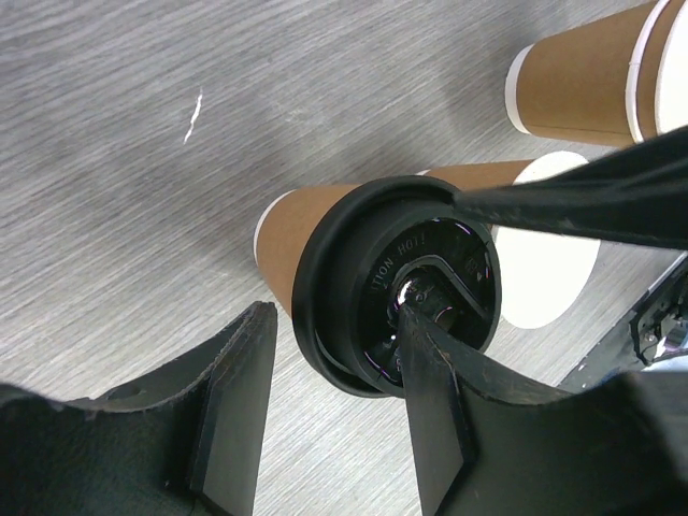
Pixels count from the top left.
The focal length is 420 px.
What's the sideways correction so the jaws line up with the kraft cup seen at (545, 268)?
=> Should be 10.3 cm to the right.
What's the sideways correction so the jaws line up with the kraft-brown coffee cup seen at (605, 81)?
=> Should be 14.5 cm to the right.
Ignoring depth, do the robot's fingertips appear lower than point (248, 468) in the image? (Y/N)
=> N.
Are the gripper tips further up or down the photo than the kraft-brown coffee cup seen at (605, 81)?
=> The gripper tips are further down in the photo.
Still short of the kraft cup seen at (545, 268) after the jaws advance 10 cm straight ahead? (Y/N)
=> N
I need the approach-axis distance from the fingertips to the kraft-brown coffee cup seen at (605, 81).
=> The kraft-brown coffee cup seen at (605, 81): 13.6 cm.
